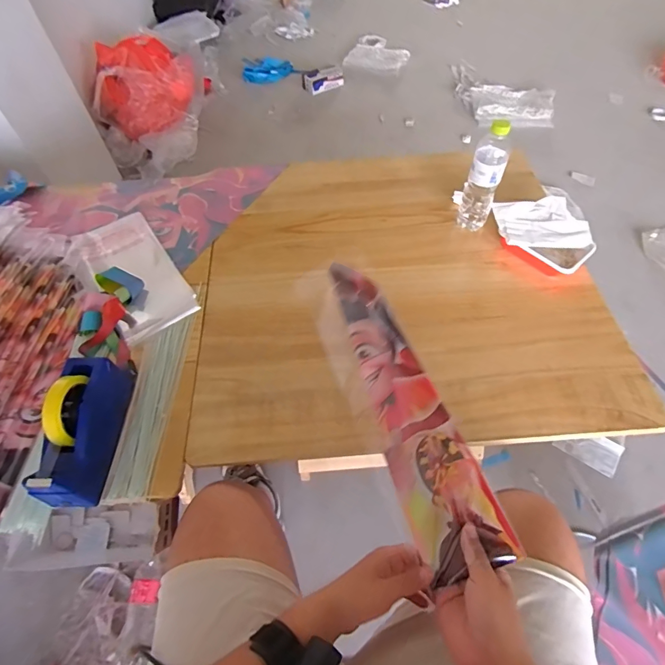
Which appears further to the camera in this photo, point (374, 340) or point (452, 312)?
point (452, 312)

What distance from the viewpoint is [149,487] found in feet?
2.008

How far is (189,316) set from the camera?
78.3cm

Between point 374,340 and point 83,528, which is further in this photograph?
point 83,528

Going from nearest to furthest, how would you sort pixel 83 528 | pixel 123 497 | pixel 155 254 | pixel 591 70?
pixel 123 497 < pixel 83 528 < pixel 155 254 < pixel 591 70

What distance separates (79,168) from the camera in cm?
158.0

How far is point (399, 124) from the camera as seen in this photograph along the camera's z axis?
197.5cm

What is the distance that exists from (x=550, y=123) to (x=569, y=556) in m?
1.970

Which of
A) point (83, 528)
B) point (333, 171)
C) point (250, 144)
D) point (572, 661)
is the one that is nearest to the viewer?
point (572, 661)

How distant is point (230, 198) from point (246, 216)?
0.080m

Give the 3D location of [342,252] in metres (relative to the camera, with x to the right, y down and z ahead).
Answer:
(0.021, -0.167, 0.860)

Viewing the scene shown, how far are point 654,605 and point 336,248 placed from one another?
0.780 metres

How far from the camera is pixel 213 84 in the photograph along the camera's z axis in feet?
6.915

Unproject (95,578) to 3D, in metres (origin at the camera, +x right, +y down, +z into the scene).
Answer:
(-0.562, 0.582, 0.969)

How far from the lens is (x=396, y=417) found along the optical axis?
54.5 cm

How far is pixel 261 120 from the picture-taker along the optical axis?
1978 millimetres

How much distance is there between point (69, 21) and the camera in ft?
5.549

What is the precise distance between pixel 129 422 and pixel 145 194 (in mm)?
592

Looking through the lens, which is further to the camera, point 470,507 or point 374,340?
point 374,340

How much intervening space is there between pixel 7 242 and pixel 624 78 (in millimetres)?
2643

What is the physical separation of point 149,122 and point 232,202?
1.160 m

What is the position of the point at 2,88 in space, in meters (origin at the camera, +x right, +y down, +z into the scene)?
(-0.966, -0.715, 1.198)

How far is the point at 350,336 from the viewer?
2.073 ft
